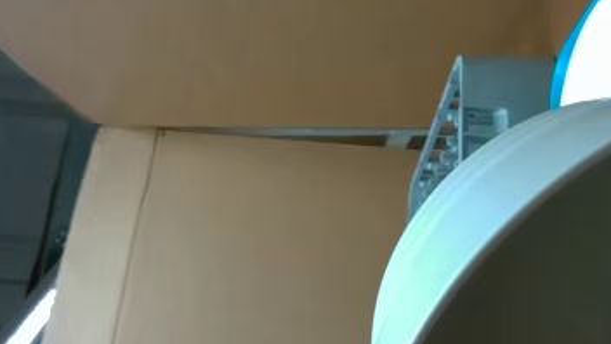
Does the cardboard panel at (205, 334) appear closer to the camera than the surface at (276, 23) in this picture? no
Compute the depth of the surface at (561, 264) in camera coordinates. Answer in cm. 12.0 cm
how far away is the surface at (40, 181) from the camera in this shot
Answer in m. 3.692 m
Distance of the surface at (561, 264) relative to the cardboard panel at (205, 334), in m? 1.095 m
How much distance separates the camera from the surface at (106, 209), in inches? 48.7 in
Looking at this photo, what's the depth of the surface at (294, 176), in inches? 48.9 in
